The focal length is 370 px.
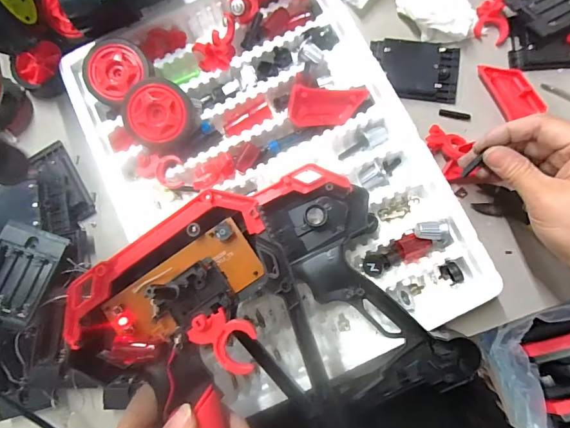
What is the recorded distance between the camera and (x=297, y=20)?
13.13 inches

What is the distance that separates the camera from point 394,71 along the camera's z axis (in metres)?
0.34

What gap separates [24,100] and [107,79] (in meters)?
0.12

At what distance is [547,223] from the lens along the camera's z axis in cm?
24.9

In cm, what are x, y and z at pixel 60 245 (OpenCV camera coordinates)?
(-20.0, 2.8, 31.8)

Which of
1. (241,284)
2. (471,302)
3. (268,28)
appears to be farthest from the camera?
(268,28)

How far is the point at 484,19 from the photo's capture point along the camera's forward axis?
1.141ft

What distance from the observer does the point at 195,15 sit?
33.9 centimetres

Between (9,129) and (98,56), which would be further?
(9,129)

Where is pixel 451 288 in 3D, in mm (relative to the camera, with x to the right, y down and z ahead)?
(136, 61, 311)

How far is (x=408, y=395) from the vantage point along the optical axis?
1.175 feet

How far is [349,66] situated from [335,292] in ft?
0.64

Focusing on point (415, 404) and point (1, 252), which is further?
point (415, 404)

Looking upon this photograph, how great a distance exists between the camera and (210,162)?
318mm

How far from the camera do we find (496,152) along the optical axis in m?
0.27

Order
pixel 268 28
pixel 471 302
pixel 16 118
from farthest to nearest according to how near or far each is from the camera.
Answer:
pixel 16 118 > pixel 268 28 > pixel 471 302

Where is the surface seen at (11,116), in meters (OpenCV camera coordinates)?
(-0.278, -0.099, 0.359)

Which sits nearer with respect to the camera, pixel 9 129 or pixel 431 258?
pixel 431 258

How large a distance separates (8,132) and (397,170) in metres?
0.38

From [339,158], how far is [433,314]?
0.494ft

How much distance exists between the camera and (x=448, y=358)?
300 millimetres

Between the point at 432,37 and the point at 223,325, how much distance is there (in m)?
0.32

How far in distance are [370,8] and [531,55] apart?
15.2cm
